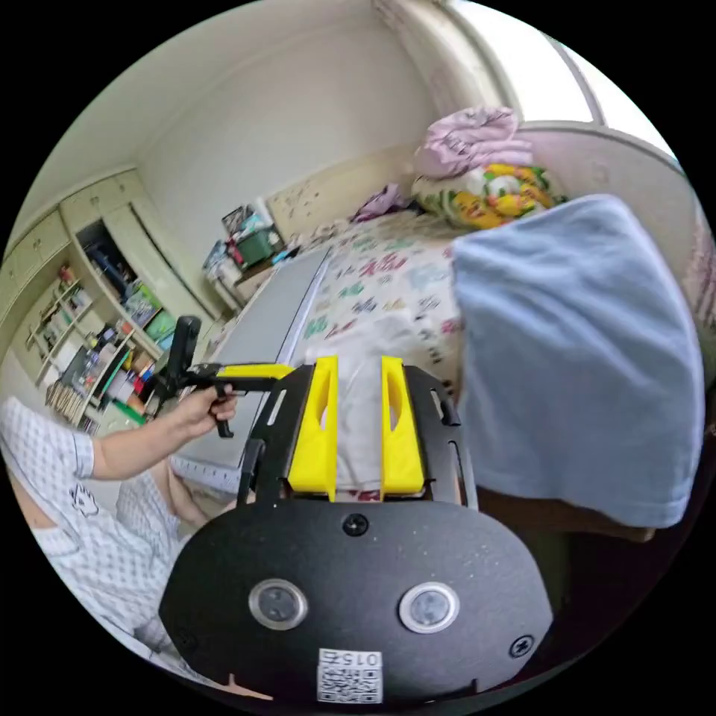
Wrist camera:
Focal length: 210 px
Prompt: Depth-wise, how much farther is the surface at [406, 243] than the surface at [391, 267], in cm?
Response: Approx. 15.9 cm.

Prompt: Depth-wise, how much farther is the surface at [242, 271] than the surface at [484, 197], in cm?
Response: Approx. 149.0 cm.

Prompt: At what distance from the camera does the surface at [229, 347] appear, in cm?
Response: Approx. 91.0 cm.

Prompt: What is the distance between the camera and the surface at [327, 286], in cm?
Response: Approx. 94.8 cm.

Prompt: Does the surface at [452, 234] fall at a range of less than 200 cm from the camera?
Response: Yep.

Prompt: Judging from the image, how far is the surface at [229, 347] from the surface at [406, 243], in cm?
Response: Approx. 105.3 cm.

Prompt: What's the spatial distance between the surface at [242, 271] and the surface at [484, 197], in cm?
Response: Approx. 246.0 cm.

